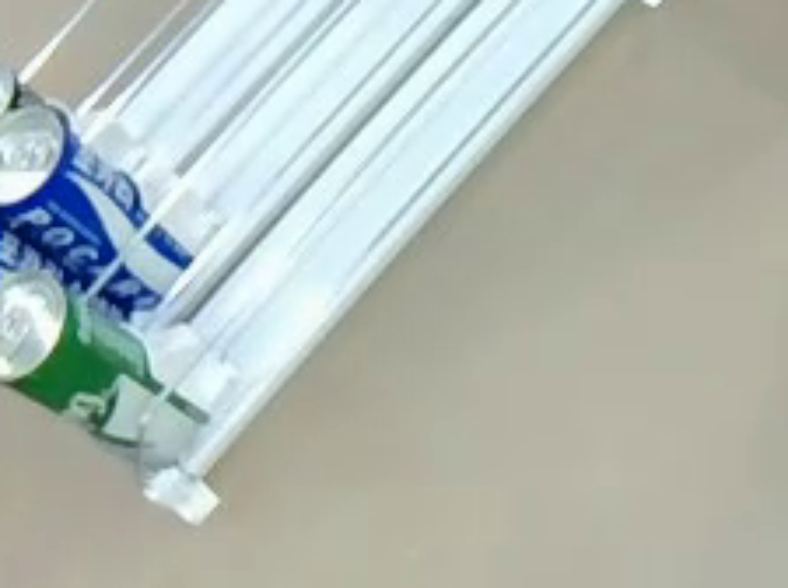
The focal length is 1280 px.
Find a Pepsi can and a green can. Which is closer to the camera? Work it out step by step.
Pepsi can: pixel (64, 201), depth ≈ 57.3 cm
Green can: pixel (40, 341), depth ≈ 51.9 cm
Comparison: 51.9 < 57.3
Answer: green can
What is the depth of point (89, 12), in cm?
79.3
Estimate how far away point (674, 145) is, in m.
0.633
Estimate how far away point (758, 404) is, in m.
0.570
